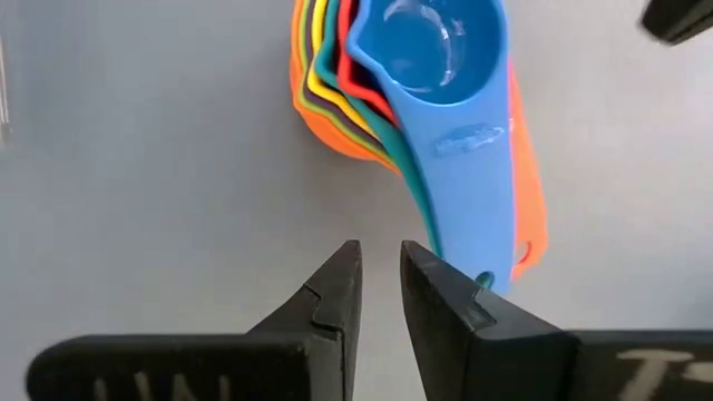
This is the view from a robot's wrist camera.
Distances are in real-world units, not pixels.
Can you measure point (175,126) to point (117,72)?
It comes to 34 millimeters.

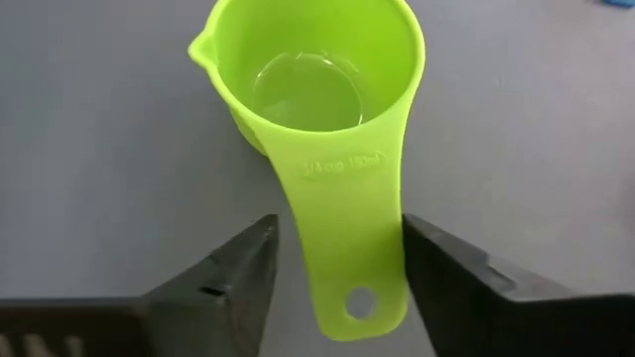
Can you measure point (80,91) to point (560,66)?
It comes to 263 millimeters.

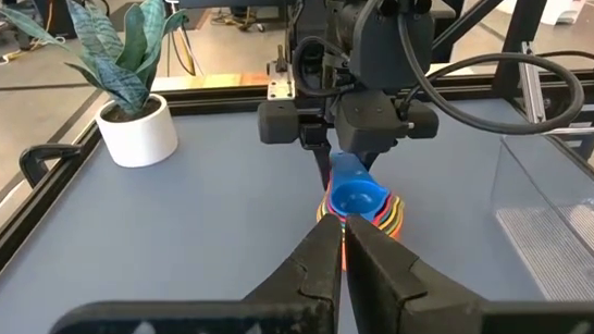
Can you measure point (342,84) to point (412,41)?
It comes to 85 millimeters.

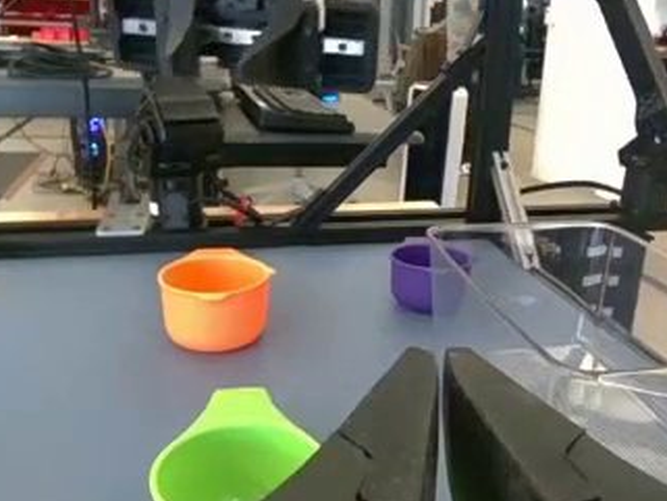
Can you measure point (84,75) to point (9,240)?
It comes to 424 millimeters.

